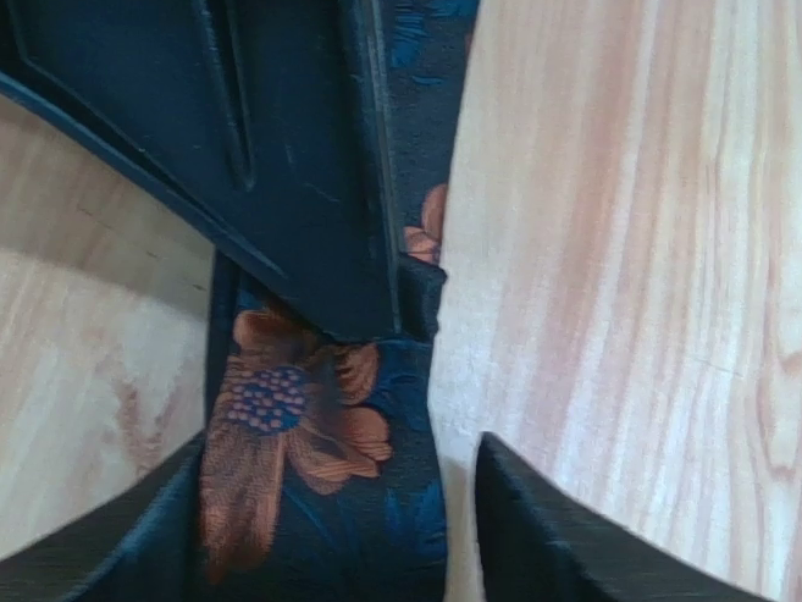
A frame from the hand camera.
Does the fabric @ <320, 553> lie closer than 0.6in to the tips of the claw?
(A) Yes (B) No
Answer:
B
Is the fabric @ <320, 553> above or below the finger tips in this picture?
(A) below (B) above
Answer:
A
